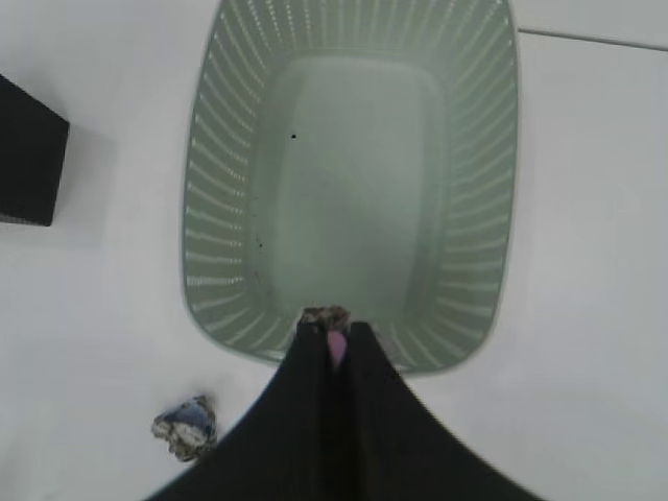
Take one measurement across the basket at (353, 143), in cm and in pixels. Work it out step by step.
Actual span ~ 15.9 cm
Opposite edges: (185, 186), (513, 186)
Span in pixels = 513 - 185 = 328 px
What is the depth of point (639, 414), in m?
0.309
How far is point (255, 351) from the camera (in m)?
0.235
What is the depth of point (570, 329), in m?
0.317
